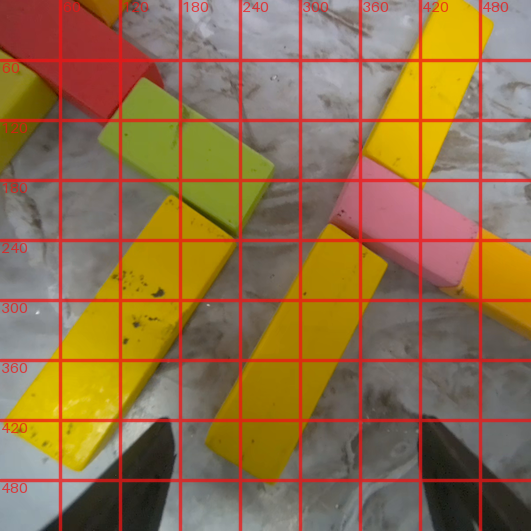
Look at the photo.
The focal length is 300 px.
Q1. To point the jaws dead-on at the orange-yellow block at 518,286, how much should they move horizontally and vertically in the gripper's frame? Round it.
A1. The move is 4 inches to the right and 1 inch up.

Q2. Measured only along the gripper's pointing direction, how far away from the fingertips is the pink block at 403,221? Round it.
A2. 2 inches.

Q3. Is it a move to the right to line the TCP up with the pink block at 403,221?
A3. Yep

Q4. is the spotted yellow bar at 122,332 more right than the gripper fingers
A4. Nope

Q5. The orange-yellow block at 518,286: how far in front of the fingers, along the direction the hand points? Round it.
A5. That'd be 2 inches.

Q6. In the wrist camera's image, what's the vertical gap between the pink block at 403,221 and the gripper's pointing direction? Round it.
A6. Moving 2 inches up aligns it.

